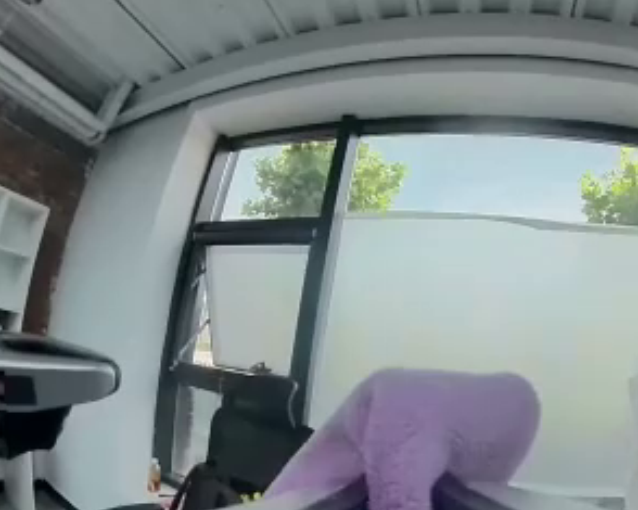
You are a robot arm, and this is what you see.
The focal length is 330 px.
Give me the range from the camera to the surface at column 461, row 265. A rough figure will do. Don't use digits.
One hundred forty-three centimetres.
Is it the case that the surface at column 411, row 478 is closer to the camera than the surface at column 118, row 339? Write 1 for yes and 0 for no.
1
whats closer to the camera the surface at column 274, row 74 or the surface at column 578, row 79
The surface at column 578, row 79.
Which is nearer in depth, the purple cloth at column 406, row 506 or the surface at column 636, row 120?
The purple cloth at column 406, row 506.
